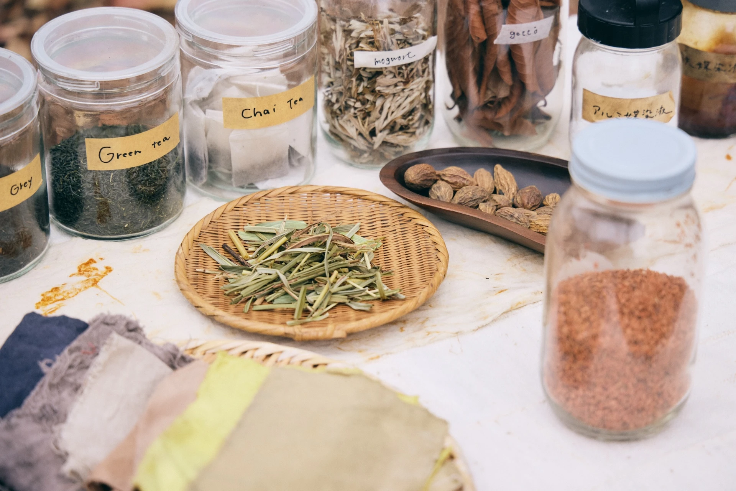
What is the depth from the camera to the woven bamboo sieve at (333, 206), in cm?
111.4
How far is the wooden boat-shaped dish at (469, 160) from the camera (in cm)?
118.4
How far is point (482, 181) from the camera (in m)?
1.18
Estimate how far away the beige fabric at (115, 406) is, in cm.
93.6
